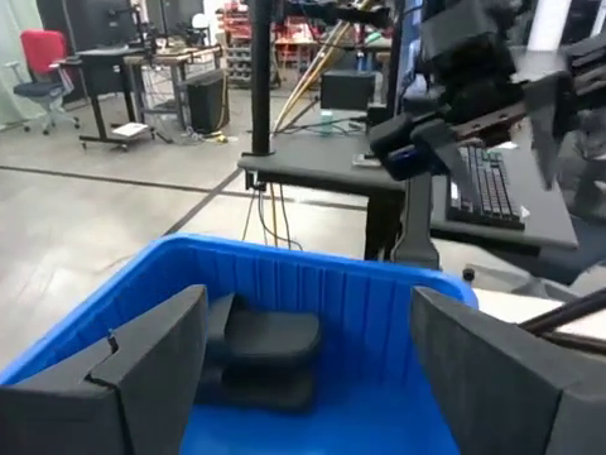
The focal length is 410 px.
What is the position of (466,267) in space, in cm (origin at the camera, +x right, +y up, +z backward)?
(85.5, -21.0, -221.2)

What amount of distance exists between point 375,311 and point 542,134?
0.315 metres

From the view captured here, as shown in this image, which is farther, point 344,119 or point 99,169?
point 99,169

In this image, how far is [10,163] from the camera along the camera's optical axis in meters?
3.725

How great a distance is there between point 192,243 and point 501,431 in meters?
0.551

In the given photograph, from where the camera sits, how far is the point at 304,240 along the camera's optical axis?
8.387 ft

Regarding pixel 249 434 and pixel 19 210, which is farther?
pixel 19 210

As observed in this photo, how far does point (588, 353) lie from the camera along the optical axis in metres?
0.652

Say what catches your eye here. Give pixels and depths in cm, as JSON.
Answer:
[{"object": "red chair", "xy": [42, 63], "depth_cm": 417.8}]

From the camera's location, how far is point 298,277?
560 millimetres

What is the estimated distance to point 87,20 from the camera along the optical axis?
150.78 inches

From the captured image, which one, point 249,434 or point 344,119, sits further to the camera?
point 344,119

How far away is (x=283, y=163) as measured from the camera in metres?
1.014

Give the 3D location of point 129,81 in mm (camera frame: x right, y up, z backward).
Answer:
(-1783, 1498, -4074)

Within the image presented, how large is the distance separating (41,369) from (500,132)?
1.558ft

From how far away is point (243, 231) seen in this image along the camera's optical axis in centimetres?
262.3

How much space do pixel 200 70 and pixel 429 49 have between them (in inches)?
183.26

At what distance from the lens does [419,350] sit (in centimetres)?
10.2
